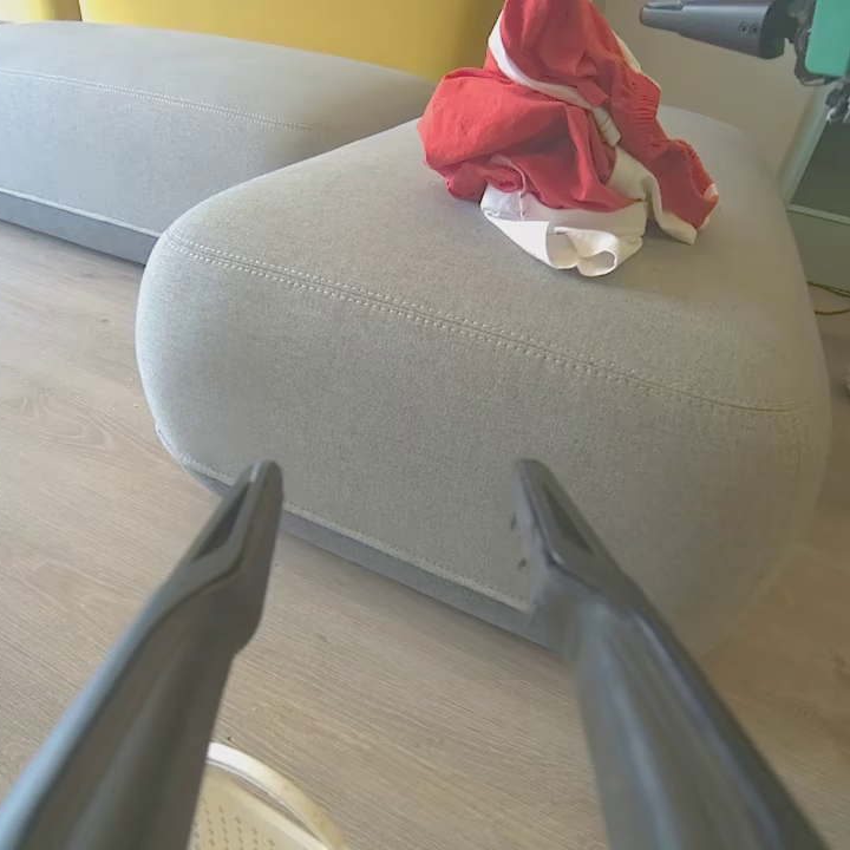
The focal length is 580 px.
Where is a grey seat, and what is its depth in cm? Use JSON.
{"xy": [372, 350], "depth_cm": 42.3}
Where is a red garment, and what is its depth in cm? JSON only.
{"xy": [508, 137], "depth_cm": 40.6}
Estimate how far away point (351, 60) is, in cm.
114.0
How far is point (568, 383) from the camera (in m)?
0.378
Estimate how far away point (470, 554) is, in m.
0.472
